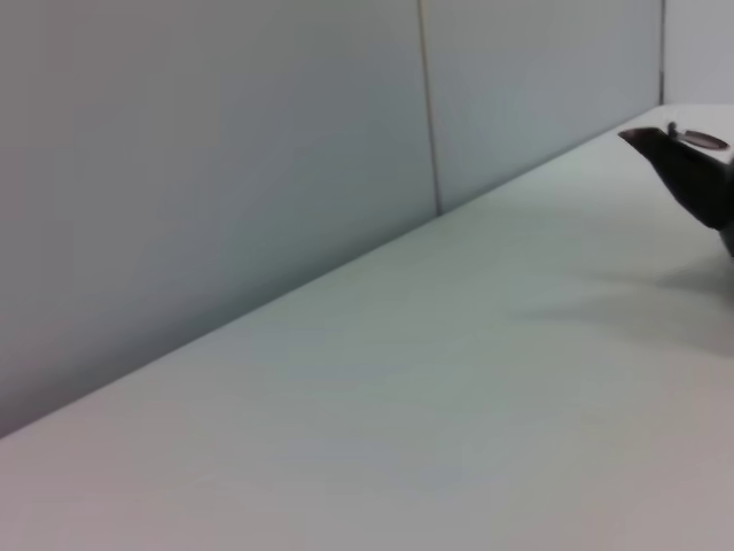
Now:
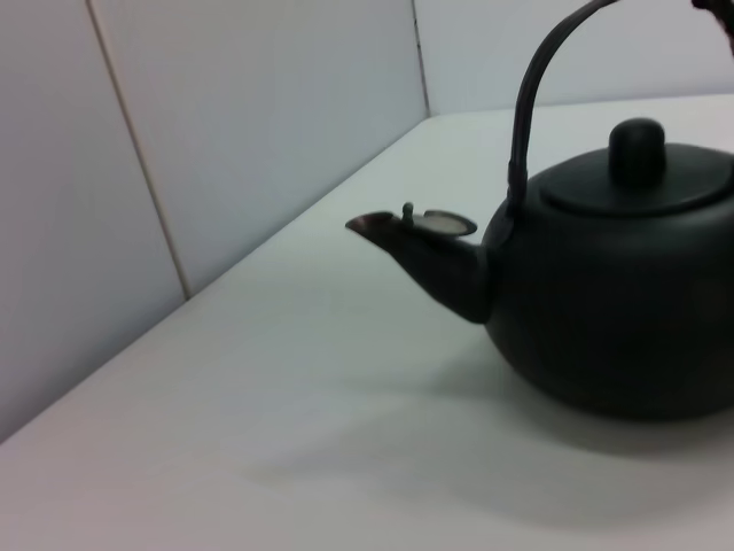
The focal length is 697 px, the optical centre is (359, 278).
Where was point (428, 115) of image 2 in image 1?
[661, 103]
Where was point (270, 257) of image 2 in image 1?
[510, 194]
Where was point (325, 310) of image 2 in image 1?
[561, 230]
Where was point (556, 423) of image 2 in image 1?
out of view
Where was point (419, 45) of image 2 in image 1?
[664, 36]
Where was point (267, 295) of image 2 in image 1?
[510, 217]
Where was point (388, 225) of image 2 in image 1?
[654, 137]
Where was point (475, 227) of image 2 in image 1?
[722, 148]
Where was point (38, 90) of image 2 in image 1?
[375, 28]
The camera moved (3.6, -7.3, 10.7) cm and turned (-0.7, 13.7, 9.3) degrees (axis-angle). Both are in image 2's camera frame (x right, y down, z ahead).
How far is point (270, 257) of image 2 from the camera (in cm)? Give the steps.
Same point in image 1: (510, 194)
Lens distortion: small
Without the rotation = (510, 194) rotated by (0.7, -13.7, -9.3) degrees = (326, 178)
Disparity in y = 178 - 257 = -79 px
Pixels from centre = 178 - 278 = -100 px
Depth = (focal length × move down - pixels from centre × move ahead) / disparity = (697 × (-7.3) - (-100) × 10.7) / (-79) = (-5088.1 - (-1070)) / (-79) = -4018.1 / (-79) = 50.9 cm
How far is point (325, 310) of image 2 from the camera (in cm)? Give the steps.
Same point in image 1: (561, 230)
Lens distortion: small
Without the rotation = (561, 230) rotated by (0.7, -13.7, -9.3) degrees = (379, 206)
Disparity in y = 206 - 310 = -104 px
Pixels from centre = 206 - 278 = -72 px
Depth = (focal length × move down - pixels from centre × move ahead) / disparity = (697 × (-7.3) - (-72) × 10.7) / (-104) = (-5088.1 - (-770.4)) / (-104) = -4317.7 / (-104) = 41.5 cm
